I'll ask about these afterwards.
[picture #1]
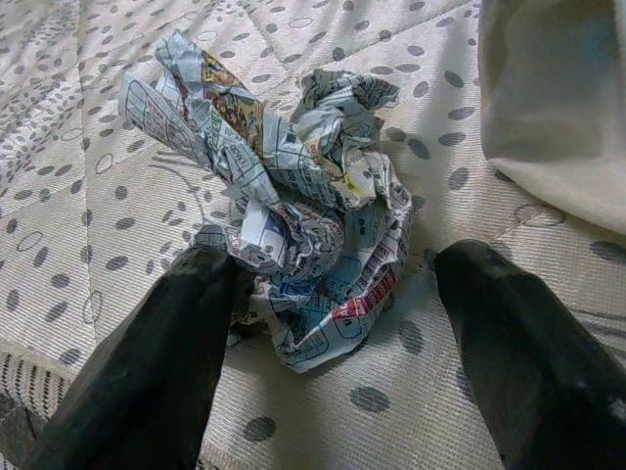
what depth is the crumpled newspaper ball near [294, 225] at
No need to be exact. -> 4 inches
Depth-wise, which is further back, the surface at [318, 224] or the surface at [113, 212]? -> the surface at [113, 212]
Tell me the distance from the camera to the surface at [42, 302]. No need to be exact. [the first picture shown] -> 5 inches
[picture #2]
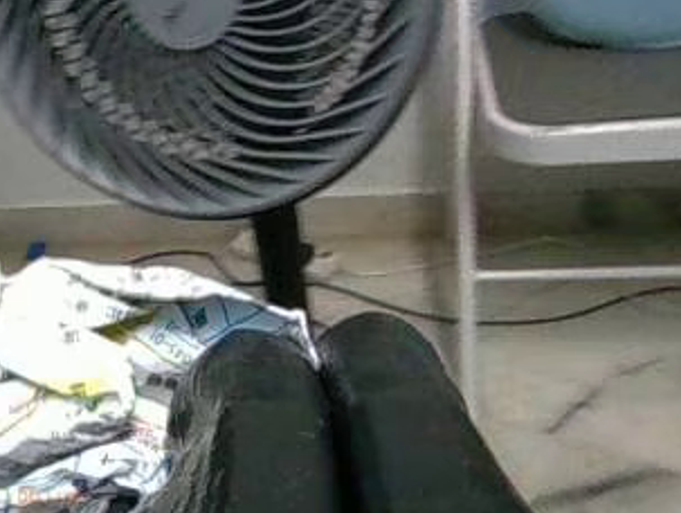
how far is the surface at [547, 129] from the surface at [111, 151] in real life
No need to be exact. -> 20 inches
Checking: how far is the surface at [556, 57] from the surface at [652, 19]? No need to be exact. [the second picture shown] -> 4 inches
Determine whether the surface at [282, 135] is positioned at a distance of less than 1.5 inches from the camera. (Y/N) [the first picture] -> N
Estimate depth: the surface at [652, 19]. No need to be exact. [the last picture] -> 39 inches
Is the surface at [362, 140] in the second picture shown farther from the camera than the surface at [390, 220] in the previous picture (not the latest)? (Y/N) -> Y
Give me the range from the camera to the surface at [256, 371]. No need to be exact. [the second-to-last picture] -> 4 inches
